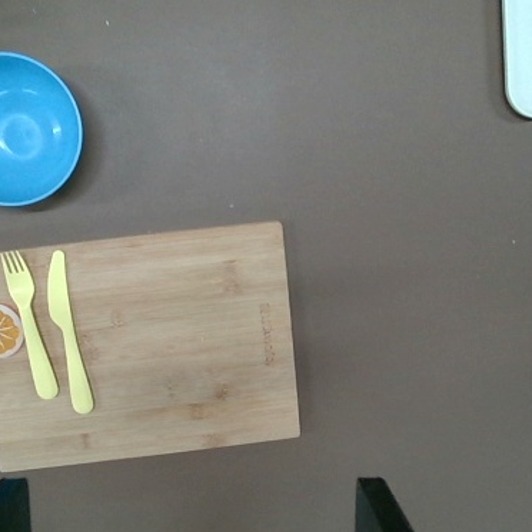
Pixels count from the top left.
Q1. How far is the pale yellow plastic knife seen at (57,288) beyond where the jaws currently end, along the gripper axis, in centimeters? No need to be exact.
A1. 40

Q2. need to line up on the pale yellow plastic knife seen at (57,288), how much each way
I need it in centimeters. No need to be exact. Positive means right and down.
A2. -16, -2

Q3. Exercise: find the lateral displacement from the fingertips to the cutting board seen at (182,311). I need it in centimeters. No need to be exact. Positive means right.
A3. -4

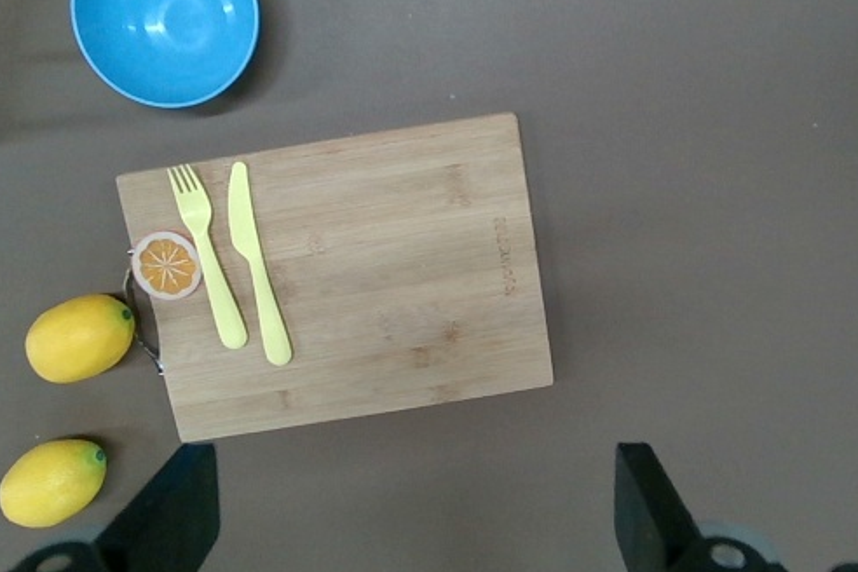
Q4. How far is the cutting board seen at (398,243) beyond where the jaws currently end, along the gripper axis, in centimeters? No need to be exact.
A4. 40

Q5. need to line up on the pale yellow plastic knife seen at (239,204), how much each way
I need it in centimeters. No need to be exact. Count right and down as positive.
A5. -17, -3

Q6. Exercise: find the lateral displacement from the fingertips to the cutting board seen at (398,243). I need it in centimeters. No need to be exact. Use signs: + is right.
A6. -4

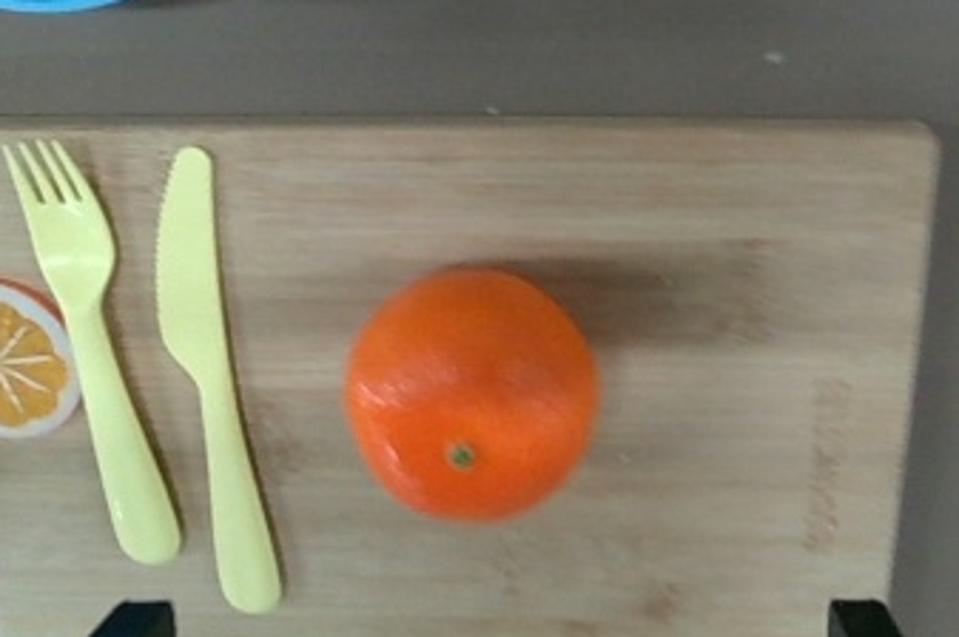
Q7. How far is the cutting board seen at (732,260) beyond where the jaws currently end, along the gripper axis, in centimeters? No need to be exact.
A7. 19

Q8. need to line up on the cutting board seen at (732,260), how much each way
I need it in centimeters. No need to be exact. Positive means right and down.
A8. +6, -3

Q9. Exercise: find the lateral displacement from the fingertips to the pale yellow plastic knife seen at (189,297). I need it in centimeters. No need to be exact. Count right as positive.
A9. -11

